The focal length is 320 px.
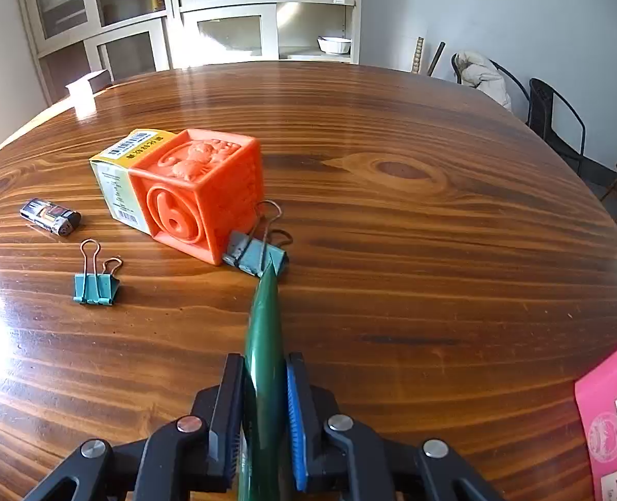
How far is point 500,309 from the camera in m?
0.159

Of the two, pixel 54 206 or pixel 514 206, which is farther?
pixel 514 206

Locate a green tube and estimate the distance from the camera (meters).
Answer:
(264, 368), 0.101 meters

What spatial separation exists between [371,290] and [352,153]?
0.149 meters

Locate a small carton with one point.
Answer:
[120, 173]

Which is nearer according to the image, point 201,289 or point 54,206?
point 201,289

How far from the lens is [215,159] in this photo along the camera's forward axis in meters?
0.151

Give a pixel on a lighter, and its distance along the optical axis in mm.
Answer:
(50, 217), 179 mm

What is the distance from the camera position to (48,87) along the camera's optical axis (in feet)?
3.699

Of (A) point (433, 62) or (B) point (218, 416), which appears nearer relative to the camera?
(B) point (218, 416)

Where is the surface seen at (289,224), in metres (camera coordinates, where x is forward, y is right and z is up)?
(0.195, -0.011, 0.016)

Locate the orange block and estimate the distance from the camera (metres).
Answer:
(197, 193), 0.132 metres

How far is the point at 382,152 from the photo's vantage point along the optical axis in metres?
0.275

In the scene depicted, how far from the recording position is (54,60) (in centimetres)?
107.1

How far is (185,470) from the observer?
2.16 inches

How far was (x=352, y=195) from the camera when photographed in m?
0.221

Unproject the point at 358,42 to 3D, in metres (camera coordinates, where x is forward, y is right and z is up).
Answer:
(1.255, 0.270, 0.983)

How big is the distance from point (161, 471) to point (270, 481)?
37mm

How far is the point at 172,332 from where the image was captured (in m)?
0.136

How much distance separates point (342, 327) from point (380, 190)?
0.121m

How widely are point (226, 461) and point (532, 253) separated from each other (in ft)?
0.789

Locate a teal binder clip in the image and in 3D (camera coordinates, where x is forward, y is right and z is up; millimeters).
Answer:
[256, 255], at (160, -26, -3)
